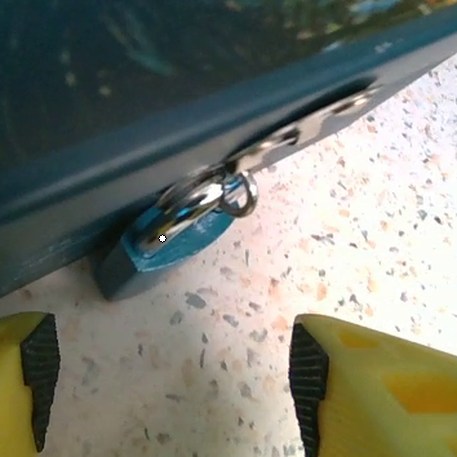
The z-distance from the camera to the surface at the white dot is 8.0 cm.
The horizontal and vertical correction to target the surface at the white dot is 0.2 cm to the left and 2.5 cm up.
